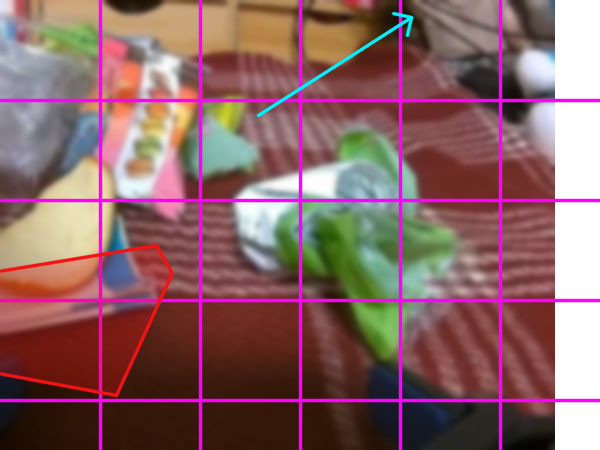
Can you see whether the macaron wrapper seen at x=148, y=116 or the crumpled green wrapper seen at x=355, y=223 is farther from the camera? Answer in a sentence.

Of the macaron wrapper seen at x=148, y=116 and the crumpled green wrapper seen at x=355, y=223, the one with the larger depth is the macaron wrapper.

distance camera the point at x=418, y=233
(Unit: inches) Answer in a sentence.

From where the picture was taken, the point at x=418, y=233 is about 6.9 inches away.

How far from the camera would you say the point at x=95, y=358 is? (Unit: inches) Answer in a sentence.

The point at x=95, y=358 appears at a camera distance of 5.9 inches.

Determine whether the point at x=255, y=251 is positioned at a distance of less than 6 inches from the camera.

No.

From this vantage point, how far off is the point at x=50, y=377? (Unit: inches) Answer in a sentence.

The z-distance from the camera to the point at x=50, y=377 is 5.5 inches.

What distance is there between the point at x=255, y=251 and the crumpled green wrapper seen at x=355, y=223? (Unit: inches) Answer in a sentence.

The estimated distance from the crumpled green wrapper seen at x=355, y=223 to the point at x=255, y=251 is 1.5 inches.

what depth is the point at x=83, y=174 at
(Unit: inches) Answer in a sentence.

In camera coordinates, the point at x=83, y=174 has a depth of 7.7 inches.

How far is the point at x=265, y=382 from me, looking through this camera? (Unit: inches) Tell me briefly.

The point at x=265, y=382 sits 6.0 inches from the camera.

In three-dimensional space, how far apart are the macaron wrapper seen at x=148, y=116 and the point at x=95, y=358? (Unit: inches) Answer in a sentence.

From the macaron wrapper seen at x=148, y=116 to the point at x=95, y=358 it is 4.7 inches.

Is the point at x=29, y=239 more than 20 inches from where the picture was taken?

No.

